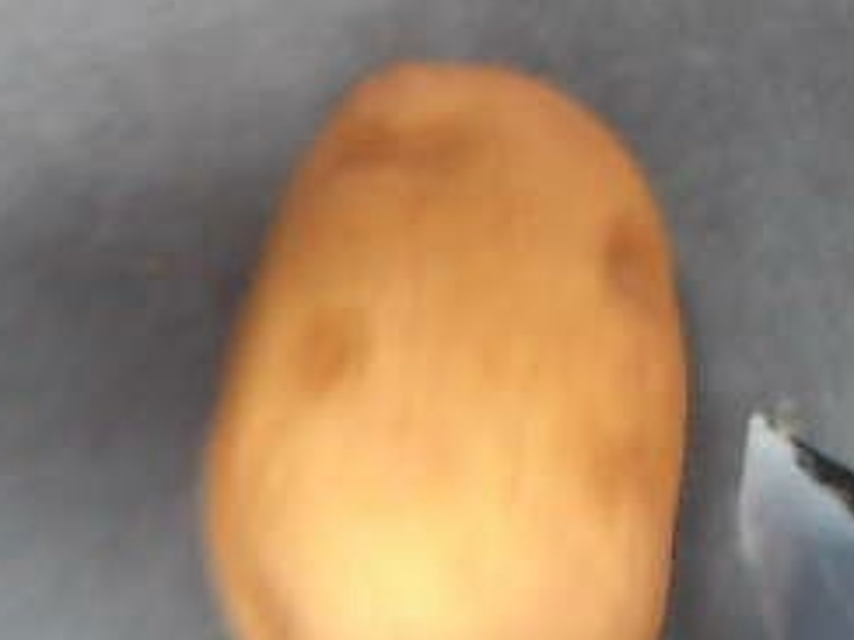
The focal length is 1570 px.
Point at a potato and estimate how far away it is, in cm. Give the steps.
Location: (449, 438)
Endpoints: (222, 407), (681, 462)
Span in the image = √((681 - 222)² + (462 - 407)²) = 462 px
Physical span ≈ 5.7 cm
Depth = focal length × physical span / span in the image = 1570 × 5.7 / 462 = 19.4 cm
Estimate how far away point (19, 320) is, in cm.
24.8
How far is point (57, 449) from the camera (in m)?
0.241
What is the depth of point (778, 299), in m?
0.249
